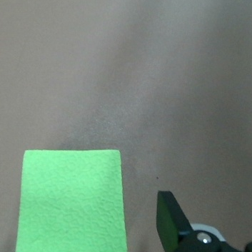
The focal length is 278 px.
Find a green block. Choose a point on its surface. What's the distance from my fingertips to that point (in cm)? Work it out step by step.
Where the fingertips would meet: pixel (76, 205), depth ≈ 16.4 cm
Green block: pixel (72, 205), depth ≈ 15.5 cm
Ahead = object depth − fingertip depth = 15.5 − 16.4 = -0.9 cm
Right of the fingertips ≈ -0.2 cm
Down from the fingertips ≈ -0.4 cm
Distance = √(ahead² + right² + down²) = √((-0.9)² + (-0.2)² + (-0.4)²) = 1.0 cm
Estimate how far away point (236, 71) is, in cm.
26.7
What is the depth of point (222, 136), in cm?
23.7
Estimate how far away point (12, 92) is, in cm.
25.2
